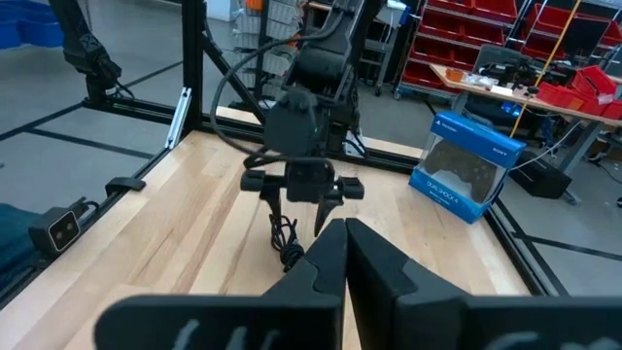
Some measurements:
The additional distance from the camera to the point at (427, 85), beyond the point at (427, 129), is 76.0 cm.
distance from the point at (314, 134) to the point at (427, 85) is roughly 435.5 cm
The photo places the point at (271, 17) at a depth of 246.2 cm.
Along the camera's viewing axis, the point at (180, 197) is 56.7 cm out.
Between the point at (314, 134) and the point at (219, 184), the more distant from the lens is the point at (219, 184).
